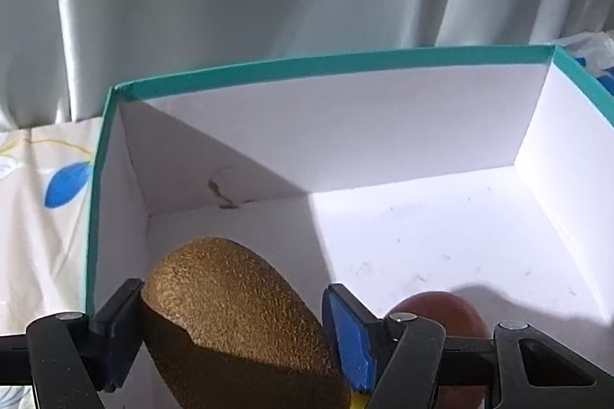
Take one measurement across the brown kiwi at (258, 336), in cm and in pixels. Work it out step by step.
True size ≈ 4.1 cm
Edge pixels: (164, 379), (312, 313)
Size in the image = √((312 − 164)² + (379 − 313)²) = 162 px
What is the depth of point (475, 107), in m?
0.30
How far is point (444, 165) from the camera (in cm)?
33.7
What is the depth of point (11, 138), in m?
0.41
